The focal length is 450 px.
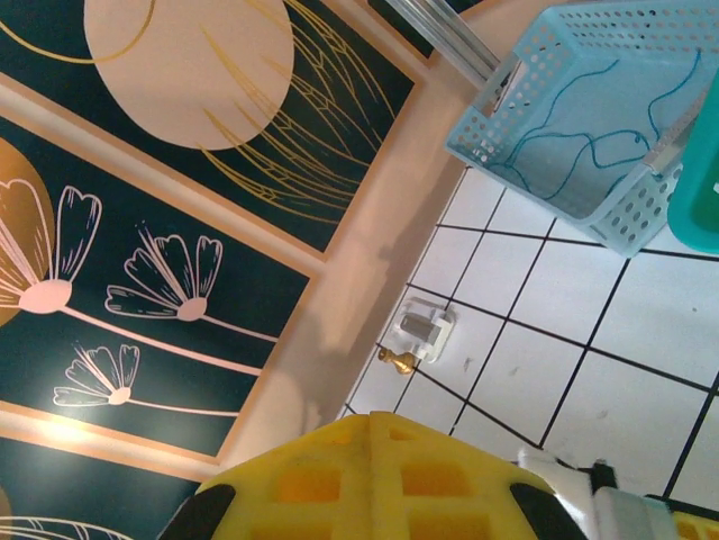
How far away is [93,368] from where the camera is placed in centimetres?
57.3

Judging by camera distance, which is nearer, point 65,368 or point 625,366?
point 625,366

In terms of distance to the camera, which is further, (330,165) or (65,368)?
(330,165)

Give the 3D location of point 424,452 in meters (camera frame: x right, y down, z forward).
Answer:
(0.011, 0.029, 0.073)

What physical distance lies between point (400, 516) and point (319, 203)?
2.073 feet

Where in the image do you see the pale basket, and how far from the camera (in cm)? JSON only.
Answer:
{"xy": [636, 212], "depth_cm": 36.0}

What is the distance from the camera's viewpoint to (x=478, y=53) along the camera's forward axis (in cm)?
71.1

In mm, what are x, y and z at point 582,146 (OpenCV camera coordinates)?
(253, -145, 500)

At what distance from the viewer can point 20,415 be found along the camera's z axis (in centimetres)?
54.6

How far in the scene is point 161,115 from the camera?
558 millimetres

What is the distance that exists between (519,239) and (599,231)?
0.158 meters

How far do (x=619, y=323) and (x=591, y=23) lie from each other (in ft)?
1.156

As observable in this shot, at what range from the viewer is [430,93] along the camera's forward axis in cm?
71.7

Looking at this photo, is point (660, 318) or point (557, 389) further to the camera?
point (557, 389)

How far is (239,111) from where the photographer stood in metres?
0.598

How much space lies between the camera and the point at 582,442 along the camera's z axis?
365 millimetres

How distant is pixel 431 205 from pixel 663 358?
1.508 feet

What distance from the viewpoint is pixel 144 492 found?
628 millimetres
